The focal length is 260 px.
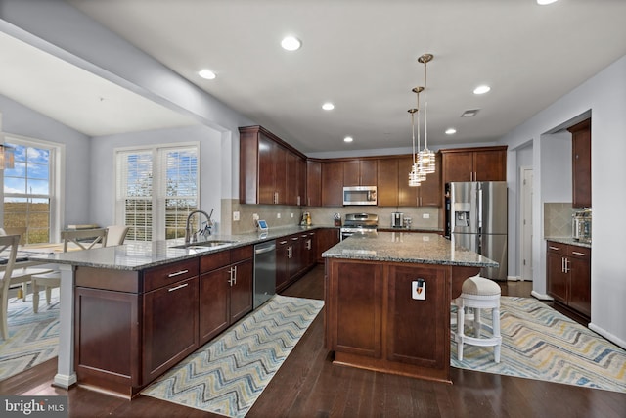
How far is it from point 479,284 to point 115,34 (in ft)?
12.0

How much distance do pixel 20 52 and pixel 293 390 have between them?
4579 millimetres

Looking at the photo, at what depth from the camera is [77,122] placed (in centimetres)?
455

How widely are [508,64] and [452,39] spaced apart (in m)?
0.82

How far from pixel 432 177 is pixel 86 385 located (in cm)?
584

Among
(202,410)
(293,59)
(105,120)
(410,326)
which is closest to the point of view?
(202,410)

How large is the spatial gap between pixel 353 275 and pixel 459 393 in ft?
3.43

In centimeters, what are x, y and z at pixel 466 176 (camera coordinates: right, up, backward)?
(294, 62, -507)

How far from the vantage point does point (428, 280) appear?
1977 millimetres

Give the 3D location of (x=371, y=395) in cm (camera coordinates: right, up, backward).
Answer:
(39, -126, -178)

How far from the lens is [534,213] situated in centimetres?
398

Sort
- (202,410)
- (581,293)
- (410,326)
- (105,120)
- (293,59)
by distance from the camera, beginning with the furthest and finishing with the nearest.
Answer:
1. (105,120)
2. (581,293)
3. (293,59)
4. (410,326)
5. (202,410)

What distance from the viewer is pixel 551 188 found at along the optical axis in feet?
12.6

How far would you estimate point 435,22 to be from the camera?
1.97m

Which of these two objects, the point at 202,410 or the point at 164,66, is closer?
the point at 202,410

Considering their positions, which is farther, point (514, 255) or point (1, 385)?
point (514, 255)

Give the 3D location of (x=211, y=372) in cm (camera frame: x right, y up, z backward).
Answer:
(-77, -124, -200)

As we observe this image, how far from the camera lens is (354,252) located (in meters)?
2.24

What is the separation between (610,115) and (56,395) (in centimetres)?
521

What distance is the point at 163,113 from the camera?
160 inches

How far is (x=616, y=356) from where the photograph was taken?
7.51 feet

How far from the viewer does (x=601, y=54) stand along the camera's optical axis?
241 cm

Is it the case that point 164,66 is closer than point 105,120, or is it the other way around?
point 164,66
